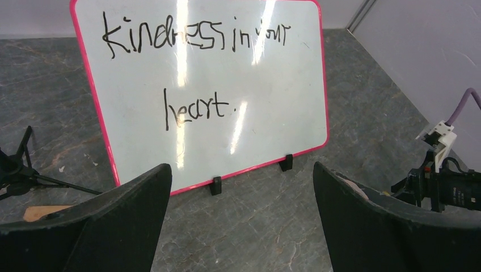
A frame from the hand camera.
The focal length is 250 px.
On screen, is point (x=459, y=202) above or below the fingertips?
below
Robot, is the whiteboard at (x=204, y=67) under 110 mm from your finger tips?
no
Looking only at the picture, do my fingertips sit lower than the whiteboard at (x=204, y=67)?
yes
